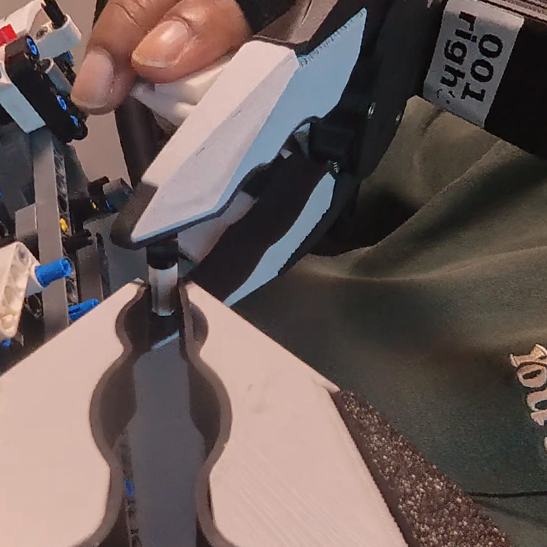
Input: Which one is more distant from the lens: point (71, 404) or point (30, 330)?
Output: I think point (30, 330).
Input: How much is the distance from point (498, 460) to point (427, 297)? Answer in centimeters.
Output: My estimate is 10.3 centimeters.
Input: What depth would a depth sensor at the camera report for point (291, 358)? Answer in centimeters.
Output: Point (291, 358) sits about 10.6 centimeters away.
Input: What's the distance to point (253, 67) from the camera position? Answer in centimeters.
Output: That's 14.6 centimeters.
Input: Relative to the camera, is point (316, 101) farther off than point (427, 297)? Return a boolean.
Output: False
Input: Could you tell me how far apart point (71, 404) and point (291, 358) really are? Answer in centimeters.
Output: ~4.3 centimeters
